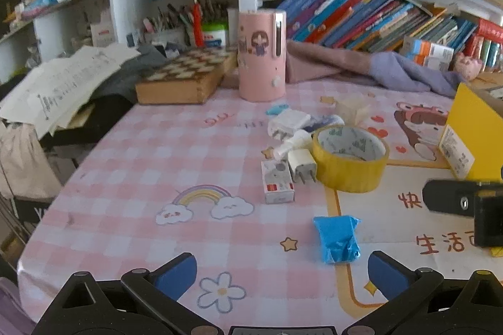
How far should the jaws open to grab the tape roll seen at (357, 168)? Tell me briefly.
Width-wise, the tape roll seen at (357, 168) comes in at 3.4 inches.
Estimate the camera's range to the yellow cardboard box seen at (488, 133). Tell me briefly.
The z-distance from the camera to the yellow cardboard box seen at (488, 133) is 9.8 inches.
